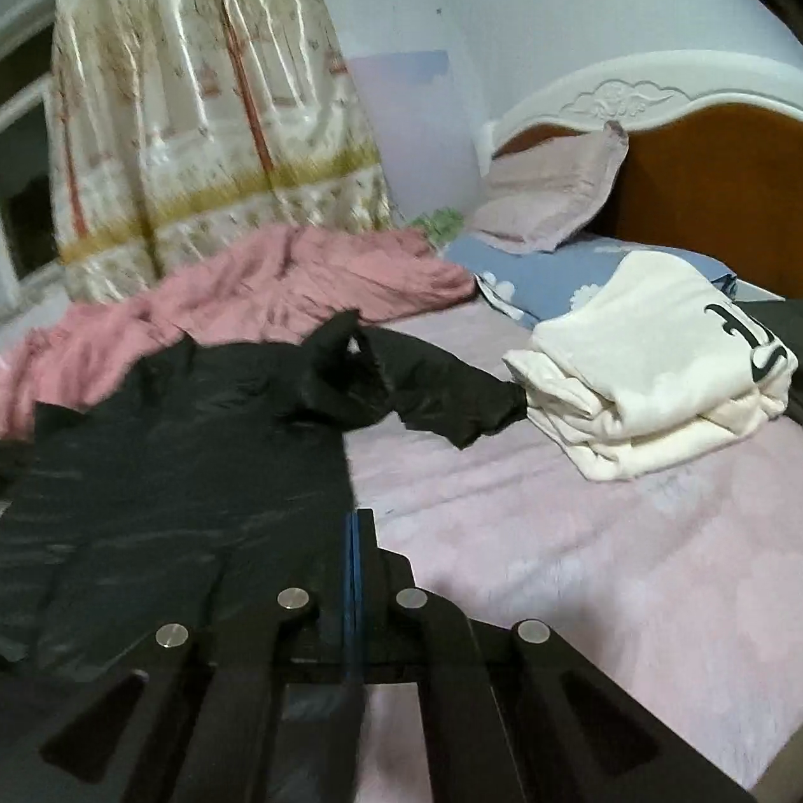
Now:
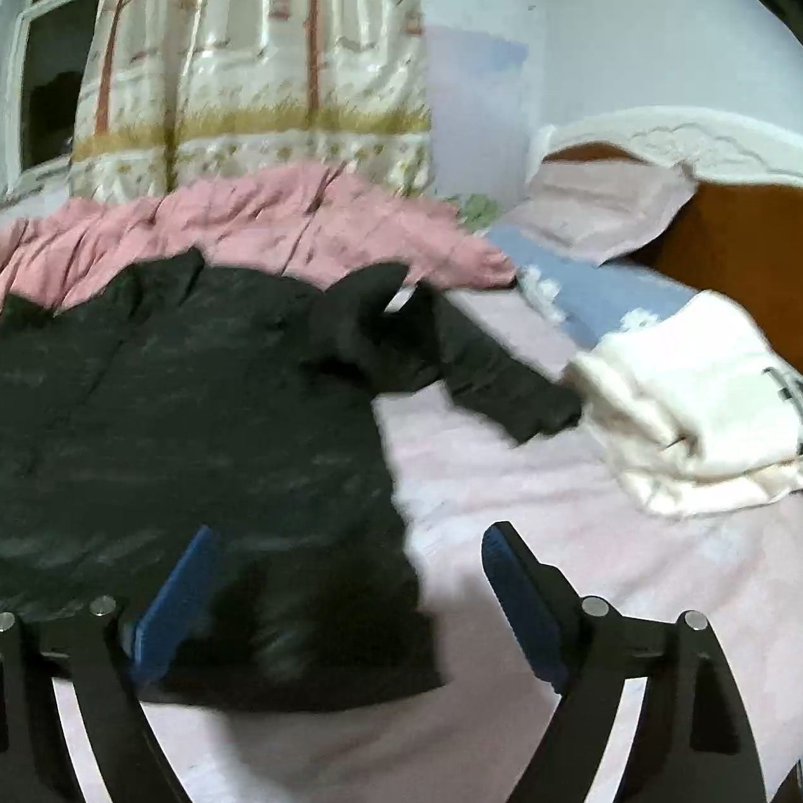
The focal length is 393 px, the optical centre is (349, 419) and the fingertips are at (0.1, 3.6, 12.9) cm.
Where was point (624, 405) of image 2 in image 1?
[550, 389]
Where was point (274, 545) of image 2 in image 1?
[263, 573]
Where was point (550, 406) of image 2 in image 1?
[492, 406]
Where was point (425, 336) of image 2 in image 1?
[374, 371]
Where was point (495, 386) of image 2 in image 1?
[444, 399]
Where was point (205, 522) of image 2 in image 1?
[216, 564]
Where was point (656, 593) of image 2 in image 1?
[591, 555]
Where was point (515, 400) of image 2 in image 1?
[461, 407]
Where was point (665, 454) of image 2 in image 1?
[594, 424]
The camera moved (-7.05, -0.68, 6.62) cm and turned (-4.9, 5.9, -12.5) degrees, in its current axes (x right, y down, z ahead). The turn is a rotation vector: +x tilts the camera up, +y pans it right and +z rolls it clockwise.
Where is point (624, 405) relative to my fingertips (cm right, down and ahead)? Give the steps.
Same point in image 1: (550, 389)
Lens distortion: too large to triangulate
Depth ≈ 25.3 cm
Right of the camera ≈ 21.7 cm
Down from the camera ≈ -1.1 cm
From the fingertips = (right, down, depth) - fingertips = (21.7, -1.1, 25.3) - (0.1, 3.6, 12.9) = (21.6, -4.7, 12.4) cm
Would the fingertips close on that exact spot? no
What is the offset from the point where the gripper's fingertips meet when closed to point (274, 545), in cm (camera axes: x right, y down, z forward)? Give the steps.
Same point in image 1: (263, 573)
Lens distortion: too large to triangulate
Depth ≈ 19.7 cm
Right of the camera ≈ -3.9 cm
Down from the camera ≈ 6.7 cm
From the fingertips = (right, down, depth) - fingertips = (-3.9, 6.7, 19.7) - (0.1, 3.6, 12.9) = (-4.0, 3.1, 6.8) cm
Would the fingertips close on that exact spot? no
